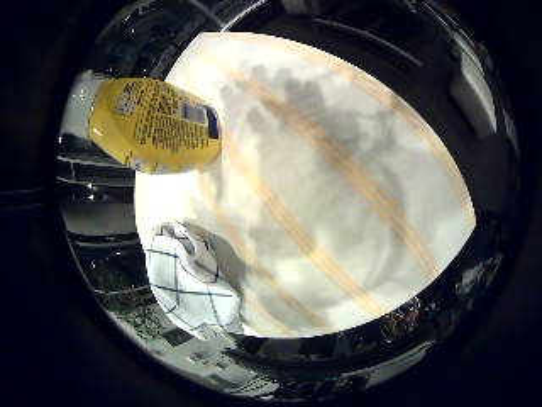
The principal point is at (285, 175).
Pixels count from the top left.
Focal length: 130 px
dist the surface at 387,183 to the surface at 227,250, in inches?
I'd say 7 inches.

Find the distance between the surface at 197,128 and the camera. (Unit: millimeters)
I'd estimate 105 millimeters.

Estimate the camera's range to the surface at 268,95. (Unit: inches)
Approximately 5 inches.

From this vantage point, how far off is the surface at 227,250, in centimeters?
It's about 13 centimeters away.

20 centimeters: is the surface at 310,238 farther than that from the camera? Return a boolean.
False

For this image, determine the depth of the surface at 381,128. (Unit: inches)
Depth: 3 inches.

